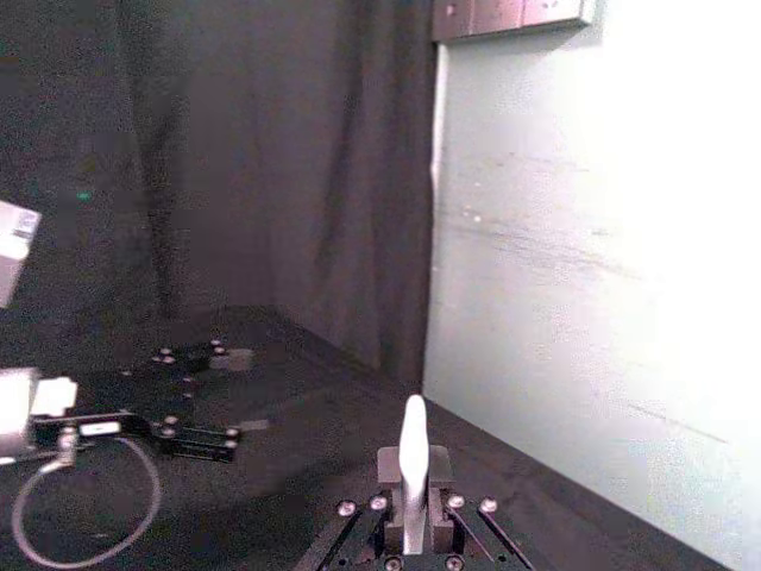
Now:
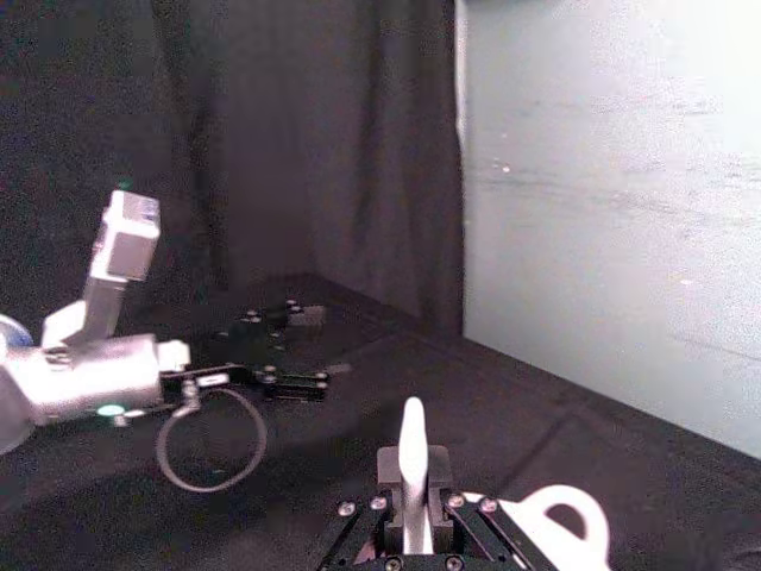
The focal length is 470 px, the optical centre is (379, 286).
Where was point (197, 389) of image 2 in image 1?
[77, 439]
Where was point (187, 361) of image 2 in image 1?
[72, 403]
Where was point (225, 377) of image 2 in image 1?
[116, 426]
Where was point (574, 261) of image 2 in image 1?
[539, 319]
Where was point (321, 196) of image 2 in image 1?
[285, 227]
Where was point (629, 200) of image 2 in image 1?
[597, 262]
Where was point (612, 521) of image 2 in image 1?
out of view
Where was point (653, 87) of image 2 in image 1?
[626, 151]
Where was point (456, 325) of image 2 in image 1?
[415, 373]
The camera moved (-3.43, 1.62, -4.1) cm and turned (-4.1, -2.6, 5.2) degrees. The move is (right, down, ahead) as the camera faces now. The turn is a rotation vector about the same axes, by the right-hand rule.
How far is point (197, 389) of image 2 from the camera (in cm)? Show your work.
In image 1: (77, 439)
Lens distortion: small
Corrected for the turn = (77, 439) rotated by (4.1, 2.6, -5.2) degrees = (125, 423)
Parallax in x = 125 − 197 = -72 px
Pixels from centre = 125 − 379 = -254 px
Depth = (focal length × move right − pixels from centre × move ahead) ÷ parallax = (470 × (-3.43) − (-254) × (-4.1)) ÷ (-72) = (-1612.1 − 1041.4) ÷ (-72) = -2653.5 ÷ (-72) = 36.9 cm
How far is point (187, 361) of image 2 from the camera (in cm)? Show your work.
In image 1: (72, 403)
Lens distortion: small
Corrected for the turn = (72, 403) rotated by (4.1, 2.6, -5.2) degrees = (116, 390)
Parallax in x = 116 − 187 = -71 px
Pixels from centre = 116 − 379 = -263 px
Depth = (focal length × move right − pixels from centre × move ahead) ÷ parallax = (470 × (-3.43) − (-263) × (-4.1)) ÷ (-71) = (-1612.1 − 1078.3) ÷ (-71) = -2690.4 ÷ (-71) = 37.9 cm
